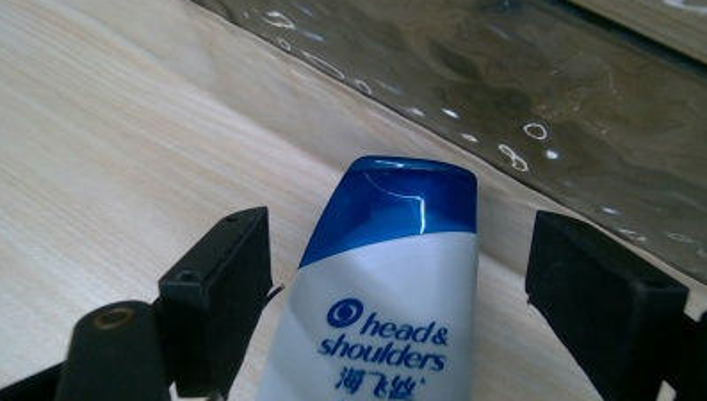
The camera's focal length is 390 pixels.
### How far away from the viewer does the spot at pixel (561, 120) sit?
0.105 meters

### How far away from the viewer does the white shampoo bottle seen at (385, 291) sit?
0.102 meters

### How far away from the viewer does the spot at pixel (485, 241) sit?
0.141 meters

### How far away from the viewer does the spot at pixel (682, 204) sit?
0.106 meters

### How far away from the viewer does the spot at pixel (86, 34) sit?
0.169 meters

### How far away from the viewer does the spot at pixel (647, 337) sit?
0.063 meters

